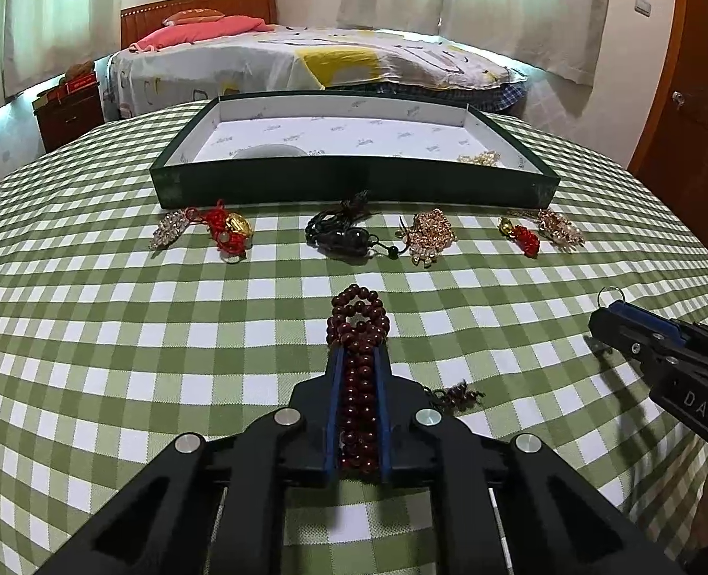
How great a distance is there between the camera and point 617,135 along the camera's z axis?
110.4cm

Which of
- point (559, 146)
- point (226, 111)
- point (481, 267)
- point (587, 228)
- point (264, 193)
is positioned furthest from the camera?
point (559, 146)

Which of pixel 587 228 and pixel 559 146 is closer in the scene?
pixel 587 228

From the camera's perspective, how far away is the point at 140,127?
1.128ft

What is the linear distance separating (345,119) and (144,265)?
11.56 inches

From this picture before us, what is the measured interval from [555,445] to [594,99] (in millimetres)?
1814

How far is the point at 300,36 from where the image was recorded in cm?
88.8

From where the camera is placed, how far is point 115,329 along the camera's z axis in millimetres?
135

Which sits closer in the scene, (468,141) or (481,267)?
(481,267)

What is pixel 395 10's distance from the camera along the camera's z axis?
139.3 cm

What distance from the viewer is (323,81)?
1.755 feet

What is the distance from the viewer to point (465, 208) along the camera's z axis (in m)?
0.24

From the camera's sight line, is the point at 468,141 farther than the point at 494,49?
No

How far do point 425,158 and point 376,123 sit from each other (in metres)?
0.10

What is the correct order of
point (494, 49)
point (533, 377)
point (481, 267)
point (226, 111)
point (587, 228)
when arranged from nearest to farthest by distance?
1. point (533, 377)
2. point (481, 267)
3. point (587, 228)
4. point (226, 111)
5. point (494, 49)

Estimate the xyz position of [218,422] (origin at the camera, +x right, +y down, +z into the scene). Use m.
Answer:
(-0.055, 0.055, 0.114)

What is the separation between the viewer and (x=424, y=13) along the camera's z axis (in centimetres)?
131.0

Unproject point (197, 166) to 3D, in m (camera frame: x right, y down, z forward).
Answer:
(-0.105, -0.080, 0.186)

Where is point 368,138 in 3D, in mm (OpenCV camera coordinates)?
(15, -159, 317)

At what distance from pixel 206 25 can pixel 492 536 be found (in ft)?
7.86

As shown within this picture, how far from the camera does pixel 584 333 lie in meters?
0.16

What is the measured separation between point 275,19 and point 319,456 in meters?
3.19
